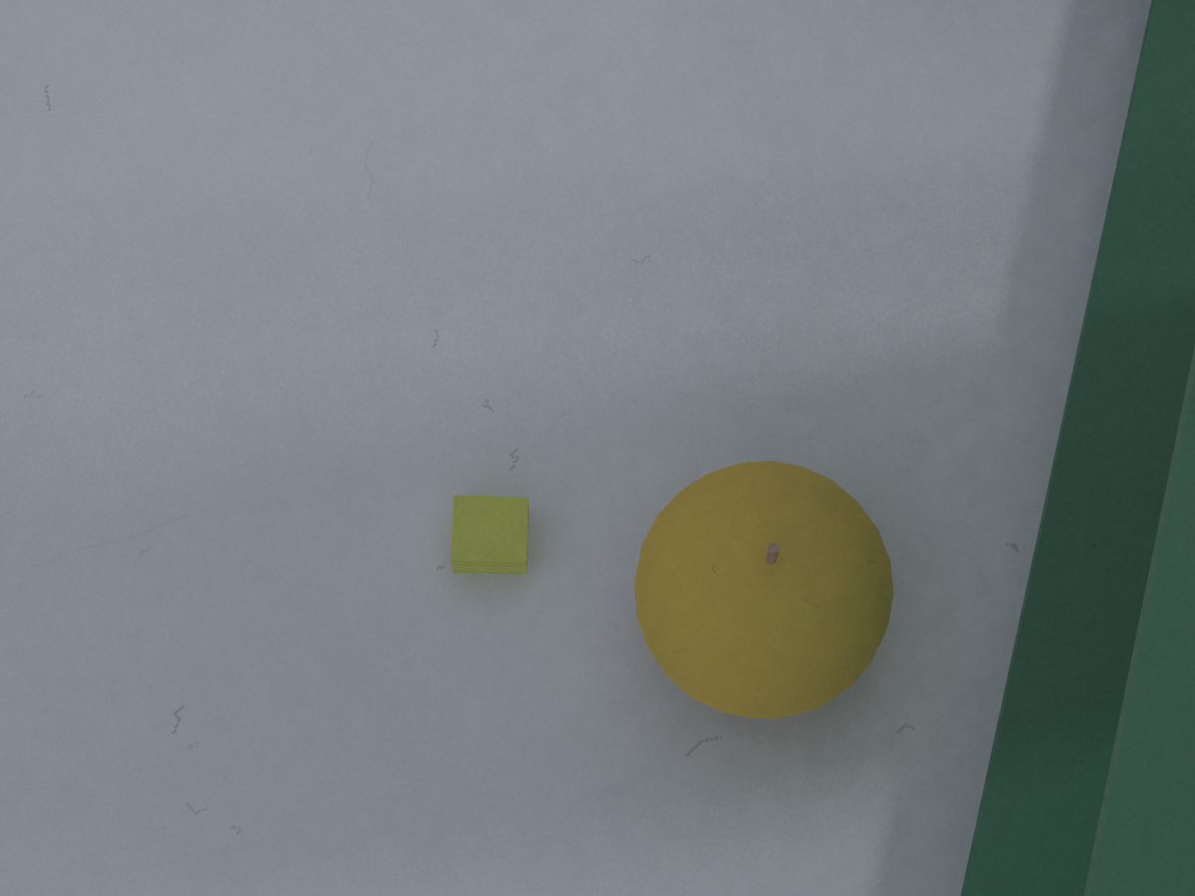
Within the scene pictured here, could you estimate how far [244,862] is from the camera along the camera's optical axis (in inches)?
29.43

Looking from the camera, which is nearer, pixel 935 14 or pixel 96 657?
pixel 96 657

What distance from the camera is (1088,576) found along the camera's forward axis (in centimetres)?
76.2

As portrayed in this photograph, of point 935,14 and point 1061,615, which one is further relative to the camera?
point 935,14

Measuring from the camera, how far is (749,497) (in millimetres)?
720

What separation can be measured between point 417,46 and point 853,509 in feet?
0.593

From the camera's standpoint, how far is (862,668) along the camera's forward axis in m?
0.730

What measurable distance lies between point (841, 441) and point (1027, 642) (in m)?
0.070

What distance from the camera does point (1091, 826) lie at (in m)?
0.744

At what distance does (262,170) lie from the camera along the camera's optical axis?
800 mm

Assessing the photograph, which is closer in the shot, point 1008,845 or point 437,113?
point 1008,845

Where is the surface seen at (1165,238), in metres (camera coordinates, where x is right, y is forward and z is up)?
(0.145, 0.788, 0.053)

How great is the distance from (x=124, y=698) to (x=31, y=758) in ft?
0.088

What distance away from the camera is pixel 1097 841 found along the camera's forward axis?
51.8 centimetres

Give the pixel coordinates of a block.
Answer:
[490, 535]

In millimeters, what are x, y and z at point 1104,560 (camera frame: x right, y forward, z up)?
(125, 763, -28)

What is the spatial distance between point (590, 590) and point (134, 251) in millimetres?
147

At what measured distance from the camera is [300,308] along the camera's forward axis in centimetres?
78.9
